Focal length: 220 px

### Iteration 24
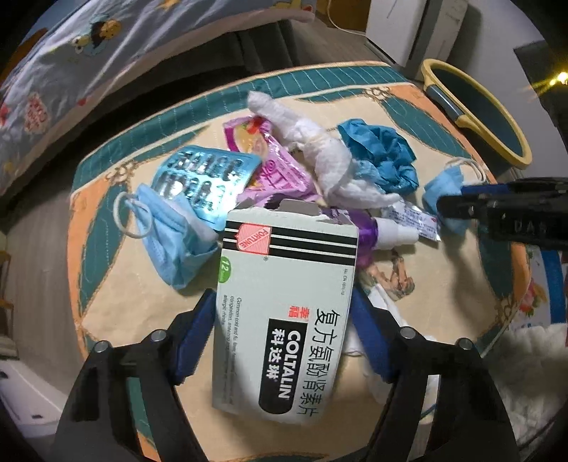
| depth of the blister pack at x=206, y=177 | 16.3 centimeters. |
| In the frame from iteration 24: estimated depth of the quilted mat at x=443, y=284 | 14.2 centimeters. |

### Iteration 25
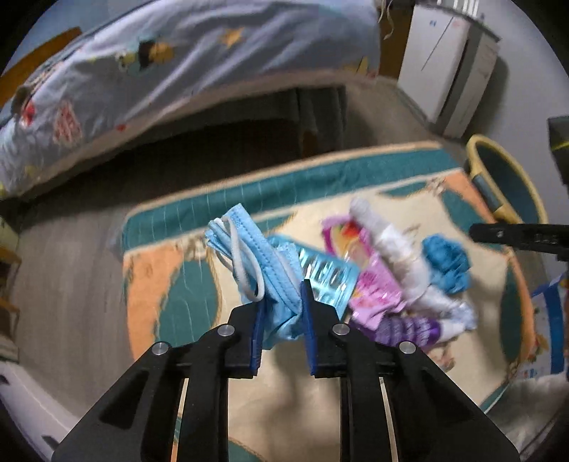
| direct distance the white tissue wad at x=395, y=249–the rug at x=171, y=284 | 22.1 centimeters. |
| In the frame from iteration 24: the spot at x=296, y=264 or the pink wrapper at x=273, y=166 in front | The spot at x=296, y=264. |
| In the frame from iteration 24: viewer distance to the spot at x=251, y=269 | 10.8 centimeters. |
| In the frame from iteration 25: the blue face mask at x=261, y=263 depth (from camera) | 10.9 centimeters. |
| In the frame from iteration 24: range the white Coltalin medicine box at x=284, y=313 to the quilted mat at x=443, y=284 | 13.6 centimeters. |
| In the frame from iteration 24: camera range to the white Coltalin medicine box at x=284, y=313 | 10.6 centimeters. |
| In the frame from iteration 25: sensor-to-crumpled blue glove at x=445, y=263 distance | 16.9 centimeters. |
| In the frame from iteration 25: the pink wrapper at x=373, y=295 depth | 17.7 centimeters. |
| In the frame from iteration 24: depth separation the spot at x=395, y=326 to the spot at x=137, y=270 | 7.1 centimeters. |
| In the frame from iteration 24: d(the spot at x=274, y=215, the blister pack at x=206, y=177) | 8.6 centimeters. |
